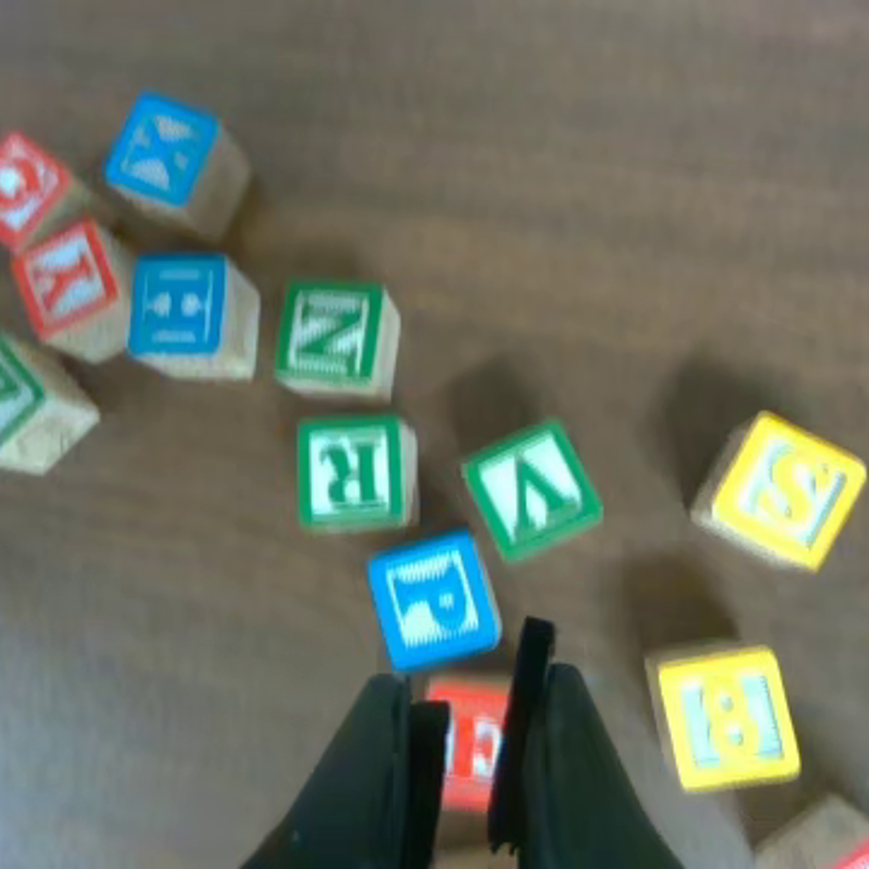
[request] Cutting the print down the middle and keeping only the left piece, would you still have most of the yellow block @ (x=722, y=698)? Answer in JSON.
[reply] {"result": "no"}
[request] If someone named the wrong side of the red-lettered block @ (x=474, y=698) for the yellow block @ (x=722, y=698) from the camera's view, which side would a correction say: right or left? Answer in JSON.
[reply] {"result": "right"}
